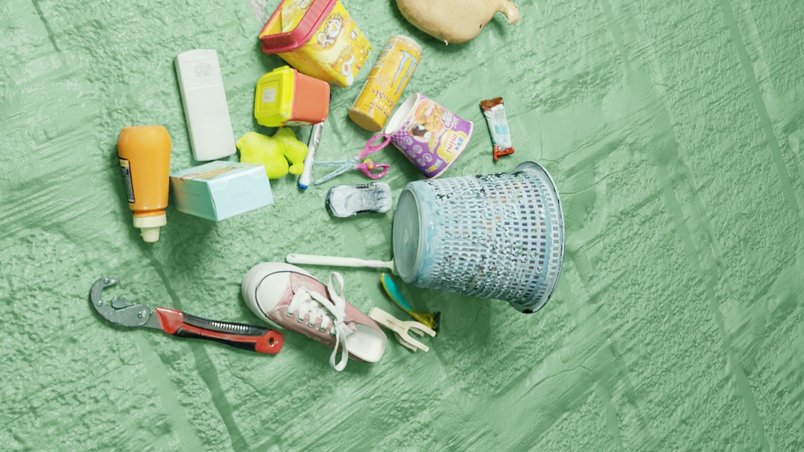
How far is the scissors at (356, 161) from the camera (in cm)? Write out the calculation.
Edges: (316, 180), (386, 173)
True size parallel to the image plane ~ 10.3 cm
Size in pixels = sqrt((386 - 316)**2 + (180 - 173)**2) = 70 px
Focal length ~ 770 px
Distance = focal length * true size / size in pixels = 770 * 10.3 / 70 = 113.3 cm
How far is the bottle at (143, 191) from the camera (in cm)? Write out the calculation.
Edges: (146, 125), (146, 243)
True size parallel to the image plane ~ 14.9 cm
Size in pixels = 243 - 125 = 118 px
Distance = focal length * true size / size in pixels = 770 * 14.9 / 118 = 97.2 cm
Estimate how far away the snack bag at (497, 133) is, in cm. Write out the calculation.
Edges: (490, 99), (504, 155)
True size parallel to the image plane ~ 9.7 cm
Size in pixels = sqrt((504 - 490)**2 + (155 - 99)**2) = 58 px
Distance = focal length * true size / size in pixels = 770 * 9.7 / 58 = 128.8 cm
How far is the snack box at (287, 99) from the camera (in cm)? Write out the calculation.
Edges: (254, 96), (330, 96)
True size parallel to the image plane ~ 10.5 cm
Size in pixels = 330 - 254 = 76 px
Distance = focal length * true size / size in pixels = 770 * 10.5 / 76 = 106.4 cm
